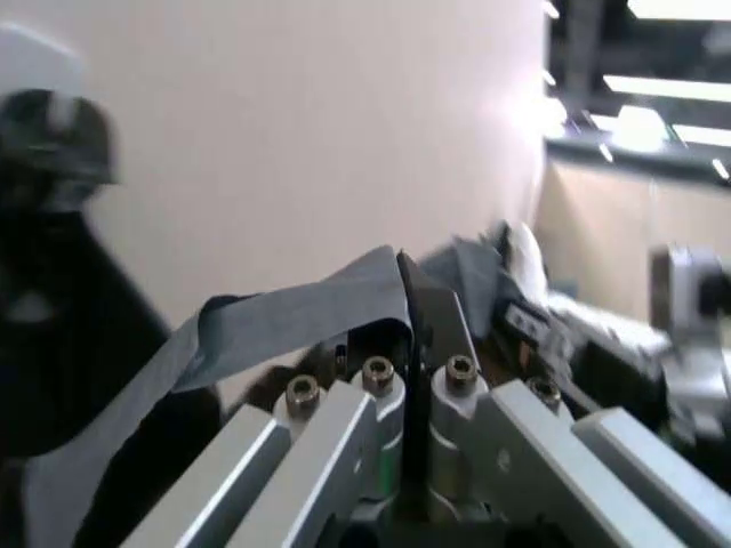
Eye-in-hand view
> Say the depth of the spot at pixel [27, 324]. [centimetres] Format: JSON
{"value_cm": 25}
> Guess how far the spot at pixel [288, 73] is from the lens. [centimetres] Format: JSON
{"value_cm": 47}
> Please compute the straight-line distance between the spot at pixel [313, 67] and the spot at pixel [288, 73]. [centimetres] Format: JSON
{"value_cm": 5}
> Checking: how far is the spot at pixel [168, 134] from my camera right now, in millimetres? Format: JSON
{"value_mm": 343}
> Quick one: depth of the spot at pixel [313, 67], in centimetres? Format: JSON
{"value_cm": 51}
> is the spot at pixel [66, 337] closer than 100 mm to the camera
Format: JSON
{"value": false}
